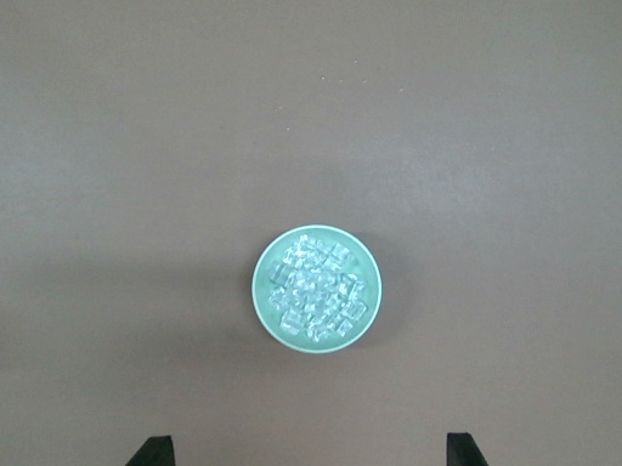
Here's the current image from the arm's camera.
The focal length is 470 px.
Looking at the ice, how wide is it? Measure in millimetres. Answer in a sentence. I'd put it at 102 mm.
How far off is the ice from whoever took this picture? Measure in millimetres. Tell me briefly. Estimated at 522 mm.
